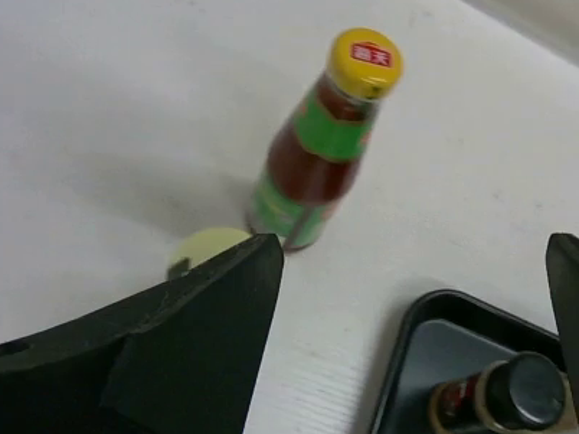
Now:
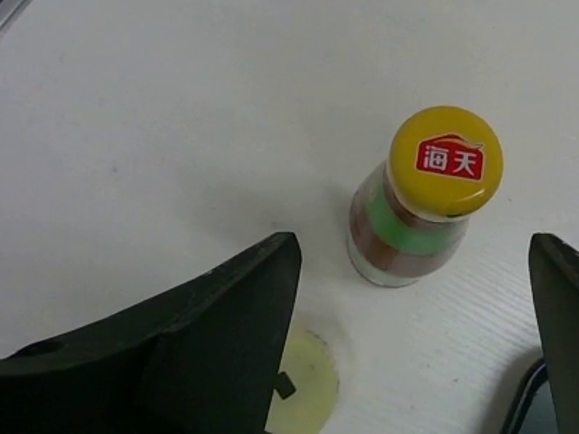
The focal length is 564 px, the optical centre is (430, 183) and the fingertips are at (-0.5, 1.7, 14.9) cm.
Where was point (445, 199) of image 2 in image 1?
[371, 78]
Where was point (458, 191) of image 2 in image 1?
[378, 73]
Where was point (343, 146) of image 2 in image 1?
[238, 141]
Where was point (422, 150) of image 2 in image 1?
[353, 48]
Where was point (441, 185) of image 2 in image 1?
[368, 68]
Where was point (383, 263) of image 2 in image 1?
[302, 188]
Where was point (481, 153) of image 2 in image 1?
[389, 53]
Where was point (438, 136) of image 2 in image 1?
[361, 41]
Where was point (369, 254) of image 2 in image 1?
[289, 184]
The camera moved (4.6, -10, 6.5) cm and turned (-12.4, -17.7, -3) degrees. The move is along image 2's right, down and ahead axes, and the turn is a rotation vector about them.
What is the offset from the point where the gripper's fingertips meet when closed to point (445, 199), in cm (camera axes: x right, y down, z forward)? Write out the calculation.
Match in image 1: (371, 78)
Lens distortion: small
Corrected for the turn = (371, 78) rotated by (12.4, 17.7, 3) degrees = (559, -58)
Disparity in y = -58 - 199 = -257 px
Pixels from centre = -58 - 183 = -241 px
Depth = (focal length × move down - pixels from centre × move ahead) / disparity = (564 × (-10) - (-241) × 6.5) / (-257) = (-5640 - (-1566.5)) / (-257) = -4073.5 / (-257) = 15.9 cm
Right of the camera = (x - centre x) × depth / focal length = (445 - 430) × 15.9 / 564 = 0.4 cm
Down from the camera = (y - centre y) × depth / focal length = (199 - 183) × 15.9 / 564 = 0.5 cm
Offset = (right, down, depth) - fingertips = (0.4, 0.5, 15.9) - (-0.5, 1.7, 14.9) = (0.9, -1.2, 1.0) cm
Between the fingers? maybe
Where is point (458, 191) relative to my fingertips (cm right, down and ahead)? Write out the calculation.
Match in image 1: (378, 73)
Lens distortion: small
Corrected for the turn = (378, 73) rotated by (12.4, 17.7, 3) degrees = (568, -65)
Disparity in y = -65 - 191 = -256 px
Pixels from centre = -65 - 183 = -248 px
Depth = (focal length × move down - pixels from centre × move ahead) / disparity = (564 × (-10) - (-248) × 6.5) / (-256) = (-5640 - (-1612)) / (-256) = -4028 / (-256) = 15.7 cm
Right of the camera = (x - centre x) × depth / focal length = (458 - 430) × 15.7 / 564 = 0.8 cm
Down from the camera = (y - centre y) × depth / focal length = (191 - 183) × 15.7 / 564 = 0.2 cm
Offset = (right, down, depth) - fingertips = (0.8, 0.2, 15.7) - (-0.5, 1.7, 14.9) = (1.3, -1.5, 0.8) cm
Between the fingers? no
